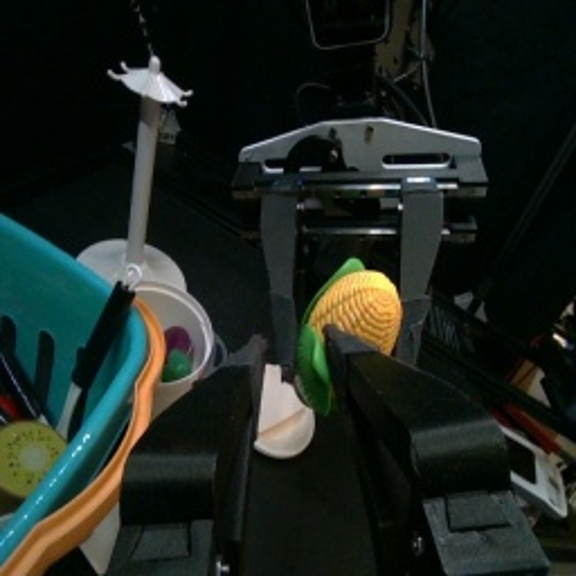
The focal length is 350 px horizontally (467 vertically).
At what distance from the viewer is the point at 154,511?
68 millimetres

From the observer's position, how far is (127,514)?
0.223ft

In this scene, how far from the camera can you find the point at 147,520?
0.07m

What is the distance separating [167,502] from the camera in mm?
68

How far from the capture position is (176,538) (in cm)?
6.8

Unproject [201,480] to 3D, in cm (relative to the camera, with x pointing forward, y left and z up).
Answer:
(6.9, 1.7, -2.8)

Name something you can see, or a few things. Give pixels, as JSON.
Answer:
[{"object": "cob", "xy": [358, 316]}]

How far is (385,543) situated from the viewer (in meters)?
0.10

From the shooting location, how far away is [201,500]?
0.07 metres

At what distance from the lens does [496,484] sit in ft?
0.24

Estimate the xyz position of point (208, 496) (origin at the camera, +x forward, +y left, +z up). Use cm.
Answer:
(6.9, 1.6, -3.0)
